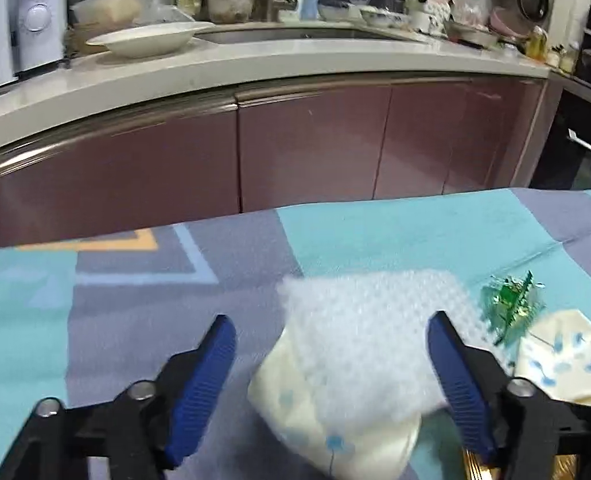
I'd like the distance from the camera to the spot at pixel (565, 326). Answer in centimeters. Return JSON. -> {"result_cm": 15.7}
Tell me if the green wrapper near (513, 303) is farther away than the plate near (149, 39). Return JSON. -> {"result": false}
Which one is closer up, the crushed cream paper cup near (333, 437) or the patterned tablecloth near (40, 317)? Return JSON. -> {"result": "crushed cream paper cup"}
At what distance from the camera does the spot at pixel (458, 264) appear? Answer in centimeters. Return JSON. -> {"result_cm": 25.9}
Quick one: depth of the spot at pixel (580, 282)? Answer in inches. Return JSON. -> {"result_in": 9.5}
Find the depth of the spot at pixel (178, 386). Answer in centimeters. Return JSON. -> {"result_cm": 8.0}
